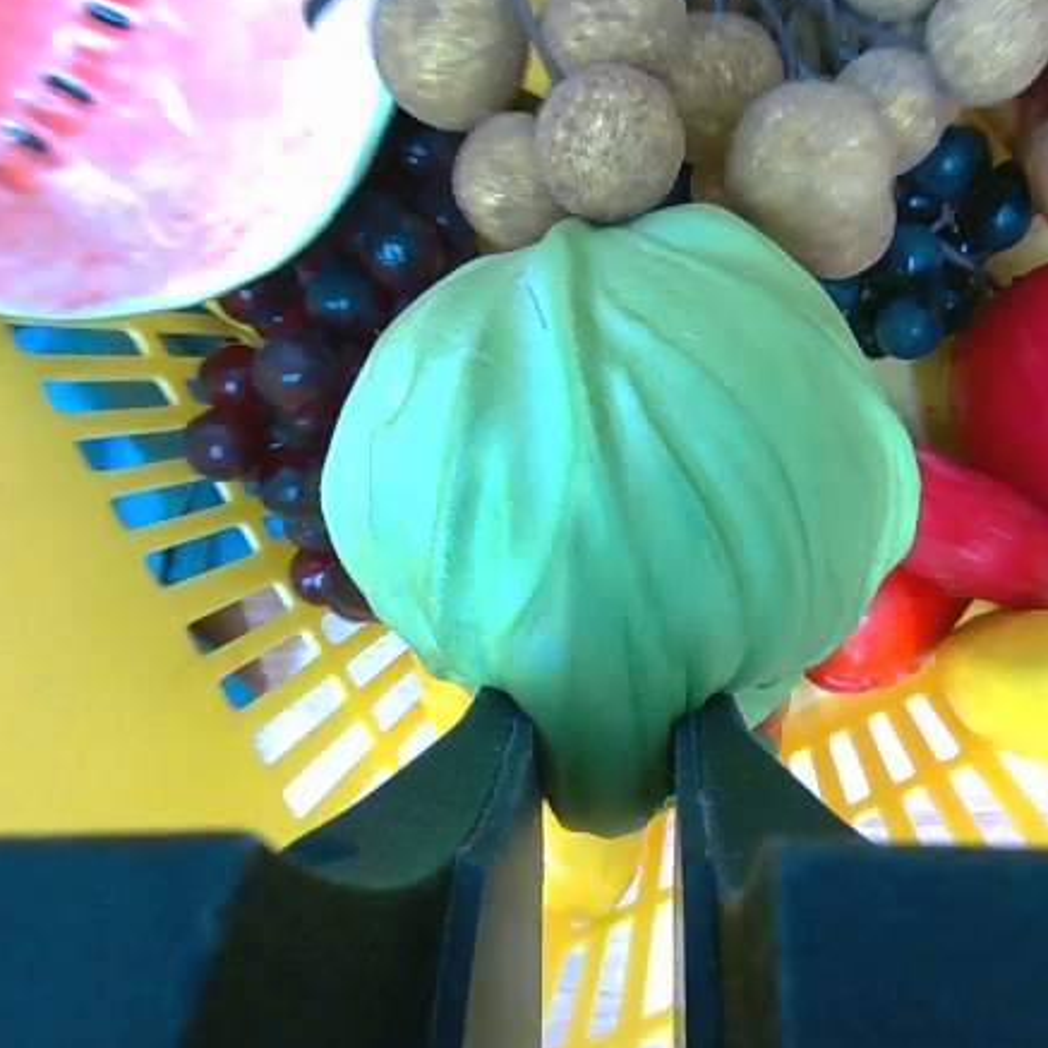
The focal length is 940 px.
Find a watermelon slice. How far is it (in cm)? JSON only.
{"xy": [142, 145], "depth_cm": 18.0}
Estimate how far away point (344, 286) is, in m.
0.207
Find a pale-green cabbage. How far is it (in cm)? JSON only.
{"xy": [622, 485], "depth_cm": 10.7}
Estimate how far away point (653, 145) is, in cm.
12.9
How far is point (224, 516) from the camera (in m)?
0.242
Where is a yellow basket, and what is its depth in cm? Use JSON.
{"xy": [77, 691], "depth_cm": 17.9}
